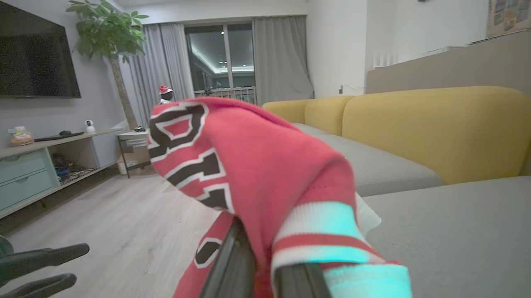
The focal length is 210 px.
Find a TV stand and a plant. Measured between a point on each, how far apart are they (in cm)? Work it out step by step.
TV stand: at (30, 181), depth ≈ 139.9 cm
Plant: at (111, 38), depth ≈ 242.3 cm
Offset in the image plane ≈ 156.8 cm
Depth offset = 242.3 − 139.9 = 102.4 cm
Total distance = √(offset in the image plane² + depth offset²) = √(156.8² + 102.4²) = 187.3 cm
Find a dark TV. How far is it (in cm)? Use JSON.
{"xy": [37, 75], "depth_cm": 175.1}
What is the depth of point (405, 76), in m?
1.461
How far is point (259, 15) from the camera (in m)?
3.574
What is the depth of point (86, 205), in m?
1.650
